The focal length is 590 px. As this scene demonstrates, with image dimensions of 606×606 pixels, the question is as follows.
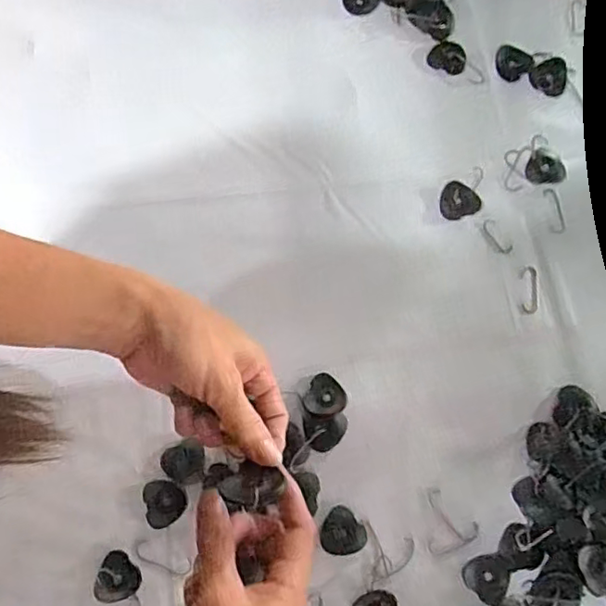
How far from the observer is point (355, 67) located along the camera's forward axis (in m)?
0.57

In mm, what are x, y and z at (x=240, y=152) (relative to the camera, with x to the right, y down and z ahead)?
(-58, -140, 554)

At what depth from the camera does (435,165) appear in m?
0.54

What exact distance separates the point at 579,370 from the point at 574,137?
217mm

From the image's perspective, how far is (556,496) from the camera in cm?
46.8

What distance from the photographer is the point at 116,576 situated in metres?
0.46

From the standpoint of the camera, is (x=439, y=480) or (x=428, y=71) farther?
(x=428, y=71)

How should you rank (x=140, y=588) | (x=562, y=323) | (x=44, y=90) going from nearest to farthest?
(x=140, y=588)
(x=562, y=323)
(x=44, y=90)

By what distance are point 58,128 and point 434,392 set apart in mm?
422

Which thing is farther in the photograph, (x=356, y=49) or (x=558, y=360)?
(x=356, y=49)

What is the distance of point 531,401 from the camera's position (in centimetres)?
49.6

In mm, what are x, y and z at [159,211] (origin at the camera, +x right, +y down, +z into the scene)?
(-130, -83, 540)

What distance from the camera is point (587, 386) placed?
49.6 centimetres

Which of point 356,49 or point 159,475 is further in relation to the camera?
point 356,49

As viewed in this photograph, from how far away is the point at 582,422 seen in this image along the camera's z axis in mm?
486

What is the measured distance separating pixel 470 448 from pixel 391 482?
7.1 cm

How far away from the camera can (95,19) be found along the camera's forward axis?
58.0 cm

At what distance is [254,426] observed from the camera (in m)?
0.33

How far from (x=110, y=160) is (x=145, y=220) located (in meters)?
0.07

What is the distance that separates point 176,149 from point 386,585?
42.0cm

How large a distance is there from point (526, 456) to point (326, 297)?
21.0 centimetres

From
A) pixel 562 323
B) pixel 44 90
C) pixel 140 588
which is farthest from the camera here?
pixel 44 90

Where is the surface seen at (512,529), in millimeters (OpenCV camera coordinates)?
(165, 178, 468)
